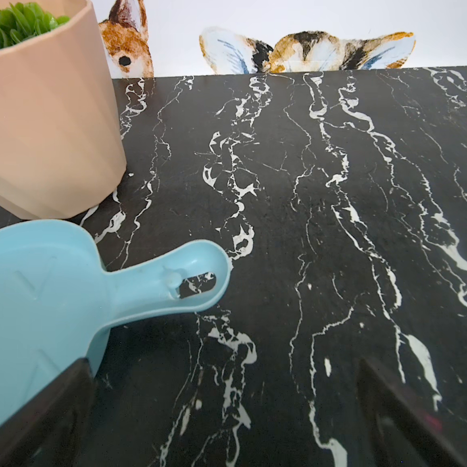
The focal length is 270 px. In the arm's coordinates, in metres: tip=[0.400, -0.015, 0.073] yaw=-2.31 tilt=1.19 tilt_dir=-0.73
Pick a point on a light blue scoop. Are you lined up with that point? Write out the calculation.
Light blue scoop: pixel (27, 304)
Spot straight below the gripper: (231, 403)
Gap right in the image: about -0.123 m
Gap up in the image: about 0.047 m
Image right, in the arm's axes = (cos(yaw), sin(yaw)) = (cos(-2.31), sin(-2.31)) = (-0.674, -0.739)
Image up, in the arm's axes = (-sin(yaw), cos(yaw)) = (0.739, -0.674)
Move = gap right * image right + gap up * image up = -0.123 * (-0.674, -0.739) + 0.047 * (0.739, -0.674) = (0.118, 0.059) m
Target = tip + move = (0.400, -0.015) + (0.118, 0.059) = (0.518, 0.044) m
Distance to move = sqrt(0.118^2 + 0.059^2) = 0.132 m
Lined up (within 0.02 m)? 0.132 >= 0.02, so no
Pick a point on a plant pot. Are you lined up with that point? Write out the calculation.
Plant pot: pixel (14, 113)
Spot straight below the gripper: (231, 403)
Gap right in the image: about -0.117 m
Gap up in the image: about 0.115 m
Image right, in the arm's axes = (cos(yaw), sin(yaw)) = (cos(-2.31), sin(-2.31)) = (-0.674, -0.739)
Image up, in the arm's axes = (-sin(yaw), cos(yaw)) = (0.739, -0.674)
Move = gap right * image right + gap up * image up = -0.117 * (-0.674, -0.739) + 0.115 * (0.739, -0.674) = (0.164, 0.009) m
Target = tip + move = (0.400, -0.015) + (0.164, 0.009) = (0.564, -0.006) m
Distance to move = sqrt(0.164^2 + 0.009^2) = 0.164 m
Lined up (within 0.02 m)? 0.164 >= 0.02, so no
